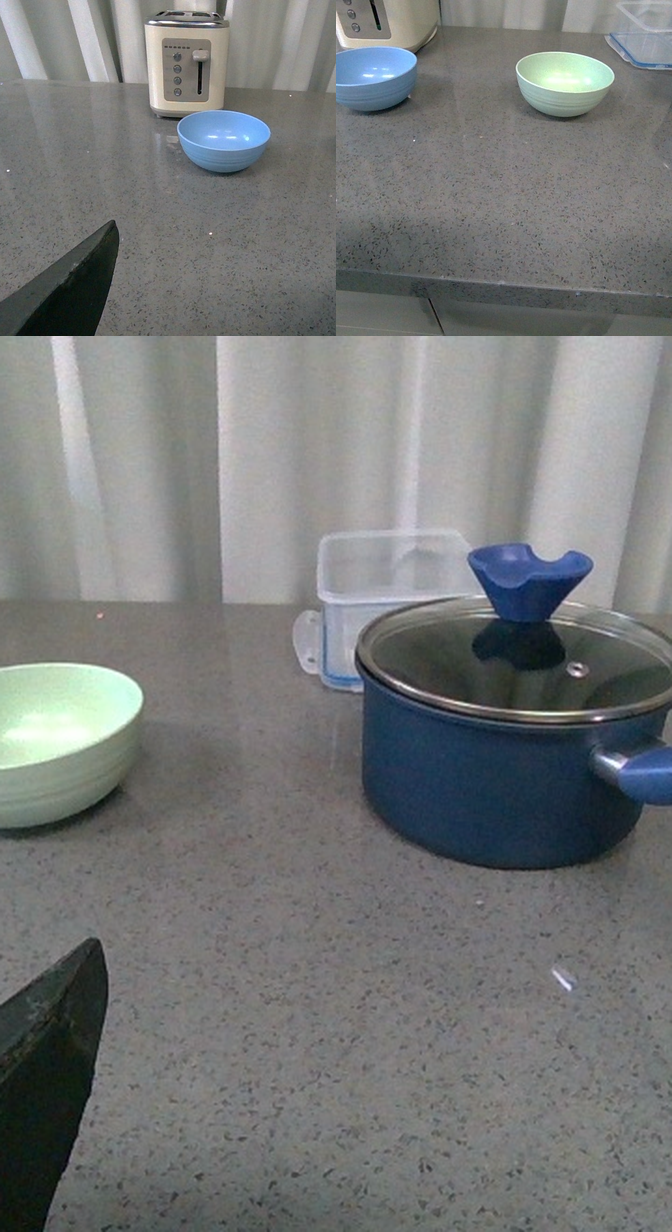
My fingers vs the blue bowl at (187, 63): how far apart, left to right in centimetres? Answer: left: 3.9
Ignoring left-right and up-down, how far ahead of the fingers along the tool axis is the blue bowl at (187, 63) in centimetres? Leave out the unit. Answer: 44.7
